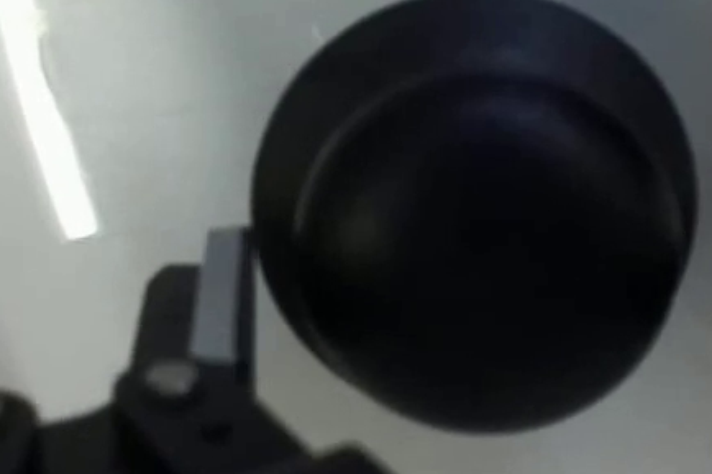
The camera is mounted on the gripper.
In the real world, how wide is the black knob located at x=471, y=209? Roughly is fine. ~2 in
